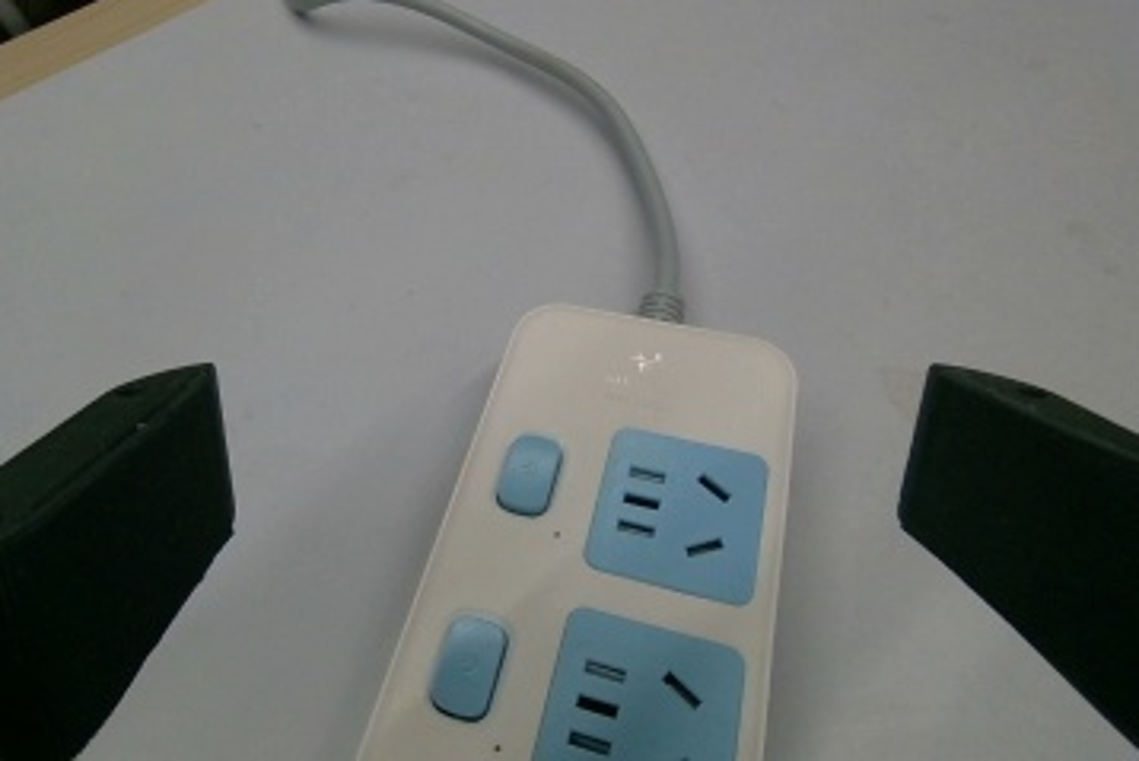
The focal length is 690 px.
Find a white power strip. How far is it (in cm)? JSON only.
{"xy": [586, 641], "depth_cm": 13.3}
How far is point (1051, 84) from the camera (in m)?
0.255
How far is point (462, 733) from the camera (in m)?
0.127
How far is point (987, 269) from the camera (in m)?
0.212
